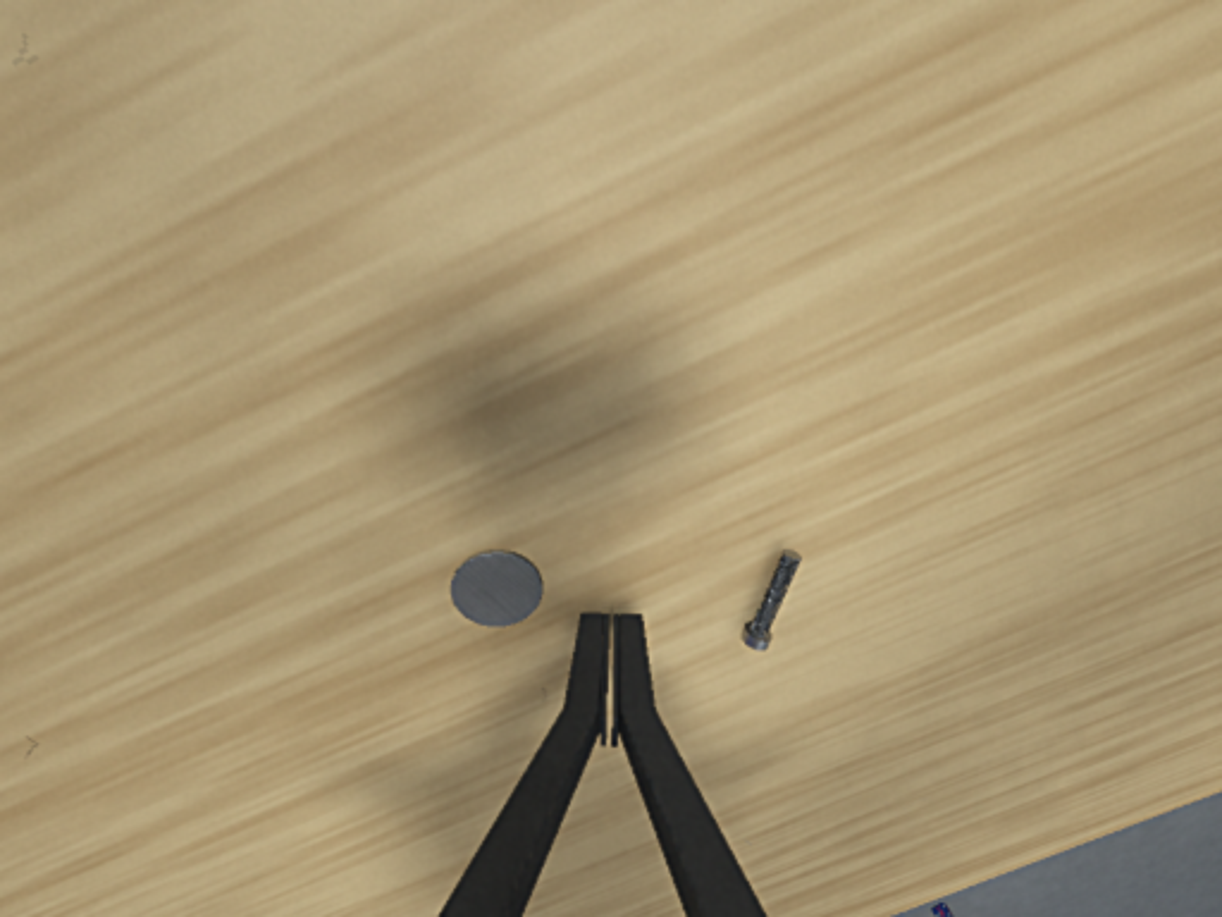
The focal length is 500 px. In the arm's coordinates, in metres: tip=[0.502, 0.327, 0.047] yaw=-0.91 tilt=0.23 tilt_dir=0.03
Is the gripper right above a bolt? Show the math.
Bolt: pixel (769, 602)
Where the gripper would land: (609, 617)
Error right in the picture ≈ 0.041 m
Error up in the picture ≈ 0.005 m
Picture right, in the arm's axes = (cos(yaw), sin(yaw)) = (cos(-0.91), sin(-0.91)) = (0.614, -0.790)
Picture up, in the arm's axes = (-sin(yaw), cos(yaw)) = (0.790, 0.614)
Move = error right * picture right + error up * picture up = 0.041 * (0.614, -0.790) + 0.005 * (0.790, 0.614) = (0.029, -0.029) m
Goal = tip + move = (0.502, 0.327) + (0.029, -0.029) = (0.531, 0.298) m
Distance to move = sqrt(0.029^2 + (-0.029)^2) = 0.041 m
Lined up (within 0.02 m)? 0.041 >= 0.02, so no
